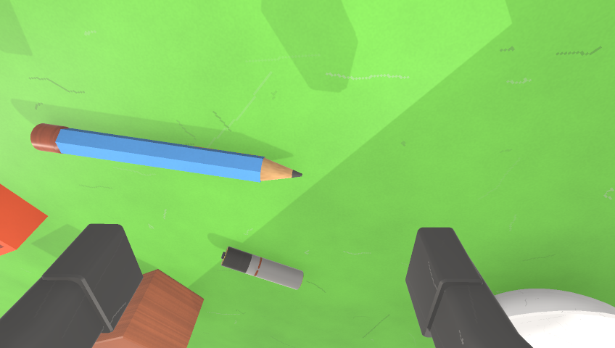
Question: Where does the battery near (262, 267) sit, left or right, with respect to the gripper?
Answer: left

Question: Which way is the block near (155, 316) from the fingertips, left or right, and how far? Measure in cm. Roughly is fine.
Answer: left 8 centimetres

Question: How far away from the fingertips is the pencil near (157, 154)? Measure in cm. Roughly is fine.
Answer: approx. 6 centimetres

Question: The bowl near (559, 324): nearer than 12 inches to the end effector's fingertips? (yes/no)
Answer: yes

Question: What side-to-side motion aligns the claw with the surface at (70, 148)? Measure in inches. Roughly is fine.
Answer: left 3 inches

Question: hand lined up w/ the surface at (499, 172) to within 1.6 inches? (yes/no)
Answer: no

